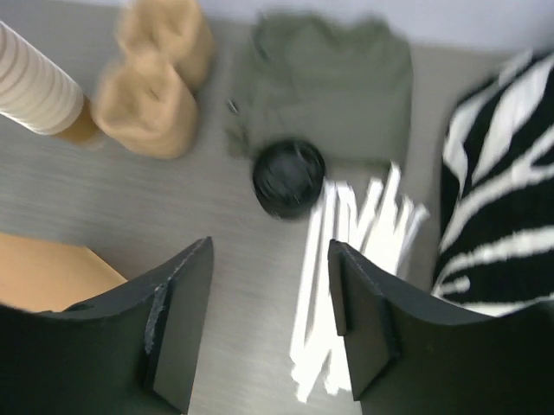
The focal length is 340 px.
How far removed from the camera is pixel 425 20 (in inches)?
18.62

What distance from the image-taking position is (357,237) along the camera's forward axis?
1.447 ft

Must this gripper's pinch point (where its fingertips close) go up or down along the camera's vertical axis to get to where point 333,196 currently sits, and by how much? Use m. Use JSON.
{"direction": "up", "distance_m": 0.032}

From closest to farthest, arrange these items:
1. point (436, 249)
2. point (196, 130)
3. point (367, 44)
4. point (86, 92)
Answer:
point (436, 249)
point (367, 44)
point (196, 130)
point (86, 92)

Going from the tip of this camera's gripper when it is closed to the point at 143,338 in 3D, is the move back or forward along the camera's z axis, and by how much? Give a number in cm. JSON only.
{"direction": "back", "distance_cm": 7.6}

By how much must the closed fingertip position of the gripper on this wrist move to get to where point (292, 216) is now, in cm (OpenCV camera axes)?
(2.1, -0.6, 29.7)

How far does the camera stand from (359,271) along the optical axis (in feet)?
0.343

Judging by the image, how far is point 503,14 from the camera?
0.436 metres

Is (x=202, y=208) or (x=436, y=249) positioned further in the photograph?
(x=202, y=208)

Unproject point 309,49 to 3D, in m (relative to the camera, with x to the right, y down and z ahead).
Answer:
(0.045, -0.227, 0.485)

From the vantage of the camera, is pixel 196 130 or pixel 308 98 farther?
pixel 196 130

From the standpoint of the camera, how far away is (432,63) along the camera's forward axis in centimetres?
49.0

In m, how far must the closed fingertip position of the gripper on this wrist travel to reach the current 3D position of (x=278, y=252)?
0.310

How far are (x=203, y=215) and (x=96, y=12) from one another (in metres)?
0.414

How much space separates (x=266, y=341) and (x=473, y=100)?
16.25 inches

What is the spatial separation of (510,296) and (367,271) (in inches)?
9.63

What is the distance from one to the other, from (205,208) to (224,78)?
0.206 m

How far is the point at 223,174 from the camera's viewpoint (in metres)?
0.488

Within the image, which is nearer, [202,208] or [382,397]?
[382,397]

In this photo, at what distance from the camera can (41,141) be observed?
53.3 cm

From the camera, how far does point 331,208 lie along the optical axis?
0.458 m

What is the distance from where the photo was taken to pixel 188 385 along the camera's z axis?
0.362 feet

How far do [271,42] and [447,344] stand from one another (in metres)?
0.495

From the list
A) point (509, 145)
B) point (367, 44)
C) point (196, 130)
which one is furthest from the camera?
point (196, 130)

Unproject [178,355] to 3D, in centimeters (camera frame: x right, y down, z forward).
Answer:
(-2.9, 4.4, 9.9)

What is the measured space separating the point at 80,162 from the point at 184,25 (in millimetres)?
263

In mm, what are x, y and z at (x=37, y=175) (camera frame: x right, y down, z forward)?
(-374, -48, 521)
